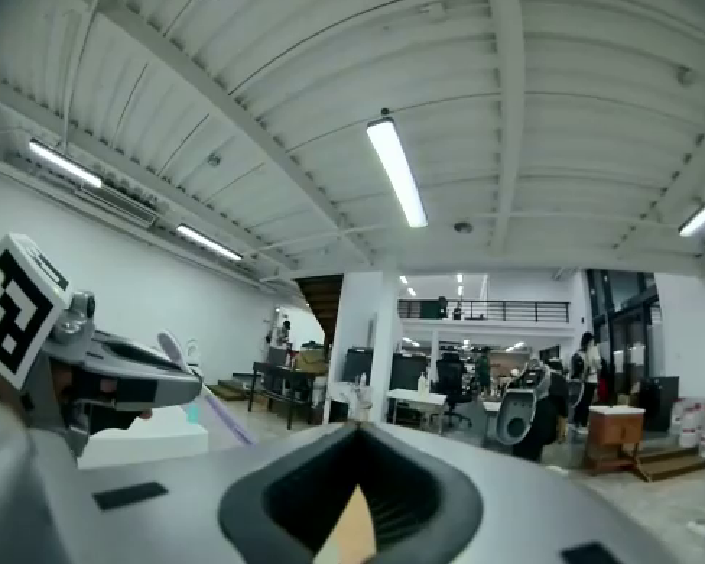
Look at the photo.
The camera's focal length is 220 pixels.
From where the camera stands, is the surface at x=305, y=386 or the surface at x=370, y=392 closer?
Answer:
surface at x=370, y=392
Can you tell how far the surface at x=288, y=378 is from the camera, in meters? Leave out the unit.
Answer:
3.13
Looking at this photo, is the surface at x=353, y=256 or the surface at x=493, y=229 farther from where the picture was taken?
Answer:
surface at x=353, y=256
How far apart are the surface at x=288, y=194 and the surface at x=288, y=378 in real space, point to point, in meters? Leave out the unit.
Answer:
2.62
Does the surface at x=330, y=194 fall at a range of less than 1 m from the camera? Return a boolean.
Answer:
false
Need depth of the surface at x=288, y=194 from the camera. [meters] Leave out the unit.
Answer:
2.51
